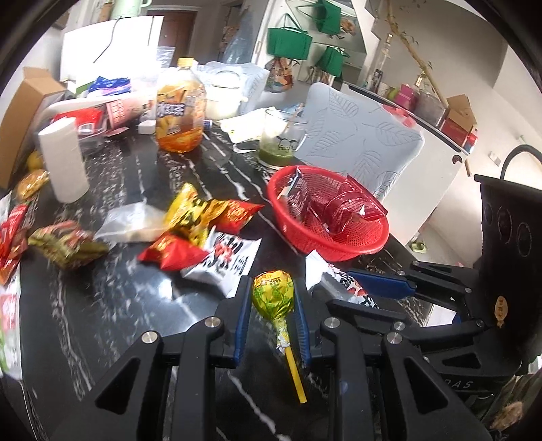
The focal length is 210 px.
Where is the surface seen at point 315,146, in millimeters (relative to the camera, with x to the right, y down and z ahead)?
(155, -283, 656)

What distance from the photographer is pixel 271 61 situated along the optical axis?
154.6 cm

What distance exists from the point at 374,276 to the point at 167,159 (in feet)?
1.285

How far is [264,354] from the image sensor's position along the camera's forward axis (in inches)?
6.57

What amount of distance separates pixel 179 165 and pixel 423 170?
155.4 cm

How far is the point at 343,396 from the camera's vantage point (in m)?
0.042

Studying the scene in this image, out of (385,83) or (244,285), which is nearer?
(244,285)

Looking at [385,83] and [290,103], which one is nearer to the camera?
[385,83]

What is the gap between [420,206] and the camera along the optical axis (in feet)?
4.212

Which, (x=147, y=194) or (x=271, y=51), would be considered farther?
(x=271, y=51)

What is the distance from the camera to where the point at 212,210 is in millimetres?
237

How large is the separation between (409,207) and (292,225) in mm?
1569

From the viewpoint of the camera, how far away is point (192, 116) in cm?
33.4

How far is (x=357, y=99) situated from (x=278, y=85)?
1.481 metres

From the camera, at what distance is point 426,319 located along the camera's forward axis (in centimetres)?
22.8

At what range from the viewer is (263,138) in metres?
0.375

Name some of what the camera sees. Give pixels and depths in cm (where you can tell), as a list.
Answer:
- table (119, 305): 15.7 cm
- orange drink bottle (181, 108): 31.0 cm
- pale cushion (359, 135): 57.2 cm
- yellow-green wrapped lollipop (272, 297): 10.3 cm
- paper towel roll (63, 159)

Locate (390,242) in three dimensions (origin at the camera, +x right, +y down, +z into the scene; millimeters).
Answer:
(219, 23, 334)
